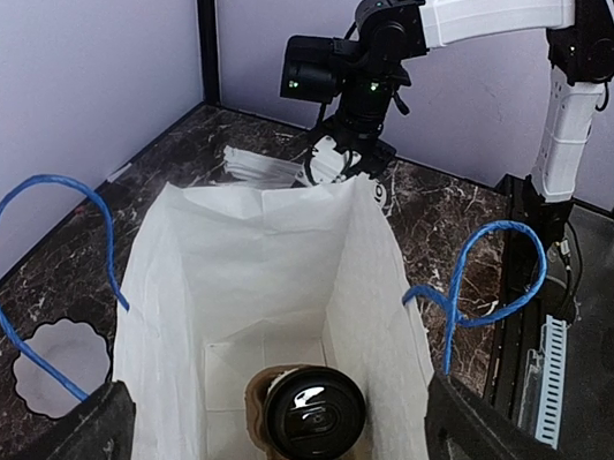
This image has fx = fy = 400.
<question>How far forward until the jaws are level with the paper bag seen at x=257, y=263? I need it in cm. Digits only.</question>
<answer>23.8</answer>
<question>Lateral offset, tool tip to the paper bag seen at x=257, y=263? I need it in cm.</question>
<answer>left 1.6</answer>
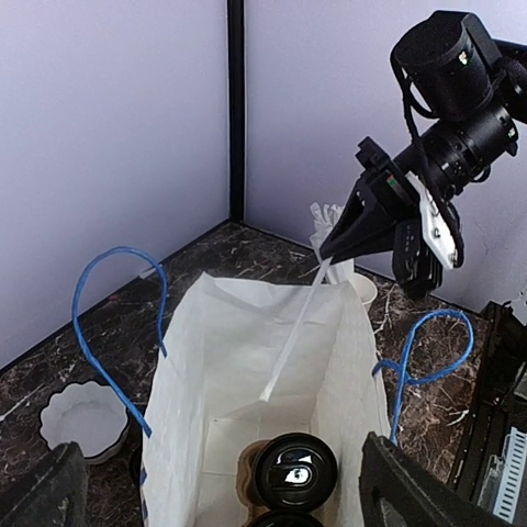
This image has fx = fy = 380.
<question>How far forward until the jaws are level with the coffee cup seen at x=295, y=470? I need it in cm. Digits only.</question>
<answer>15.5</answer>
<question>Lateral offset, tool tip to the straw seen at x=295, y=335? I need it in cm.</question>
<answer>right 8.4</answer>
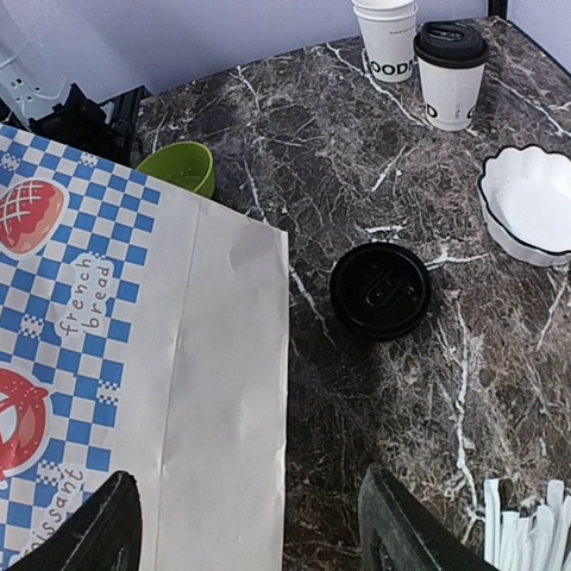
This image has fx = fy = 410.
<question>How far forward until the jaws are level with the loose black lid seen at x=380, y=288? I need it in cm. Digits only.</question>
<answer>25.6</answer>
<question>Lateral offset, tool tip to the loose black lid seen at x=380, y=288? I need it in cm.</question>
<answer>right 11.5</answer>
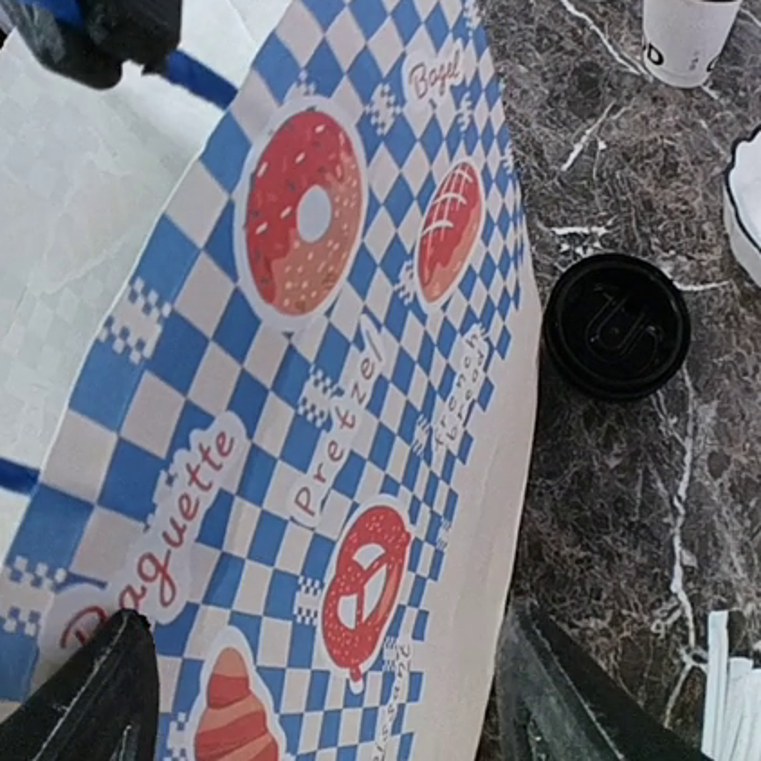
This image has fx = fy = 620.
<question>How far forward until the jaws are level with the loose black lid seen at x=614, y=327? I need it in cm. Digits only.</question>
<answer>25.2</answer>
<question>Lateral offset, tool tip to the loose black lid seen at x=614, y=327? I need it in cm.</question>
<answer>right 17.2</answer>
